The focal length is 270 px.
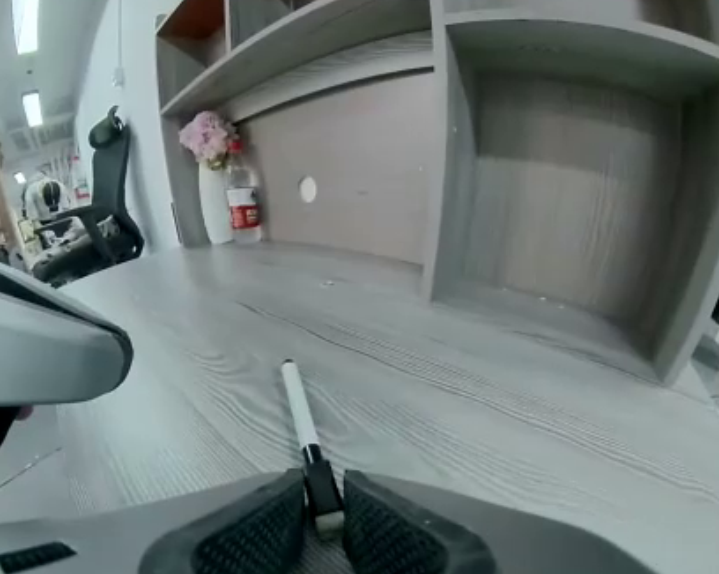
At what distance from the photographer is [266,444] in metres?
0.113

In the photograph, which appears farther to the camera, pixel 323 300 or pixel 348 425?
pixel 323 300

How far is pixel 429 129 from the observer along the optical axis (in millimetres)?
355

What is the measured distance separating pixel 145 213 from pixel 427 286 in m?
1.559

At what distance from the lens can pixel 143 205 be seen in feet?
3.800

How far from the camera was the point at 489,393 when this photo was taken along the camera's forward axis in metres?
0.156

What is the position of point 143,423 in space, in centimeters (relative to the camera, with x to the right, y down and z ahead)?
(-12.9, 7.7, 11.4)

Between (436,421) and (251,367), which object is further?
(251,367)

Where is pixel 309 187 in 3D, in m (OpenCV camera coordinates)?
(-0.093, -0.195, 0.509)

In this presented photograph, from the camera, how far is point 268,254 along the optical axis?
19.19 inches

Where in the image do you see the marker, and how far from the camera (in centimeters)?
[298,400], 13.6 centimeters

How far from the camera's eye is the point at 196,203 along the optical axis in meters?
0.594

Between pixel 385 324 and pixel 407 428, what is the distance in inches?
4.59

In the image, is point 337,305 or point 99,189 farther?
point 99,189

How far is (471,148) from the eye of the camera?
0.303 m

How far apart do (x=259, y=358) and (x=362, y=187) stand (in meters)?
0.349

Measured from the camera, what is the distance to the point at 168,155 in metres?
0.525

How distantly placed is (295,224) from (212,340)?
15.71 inches
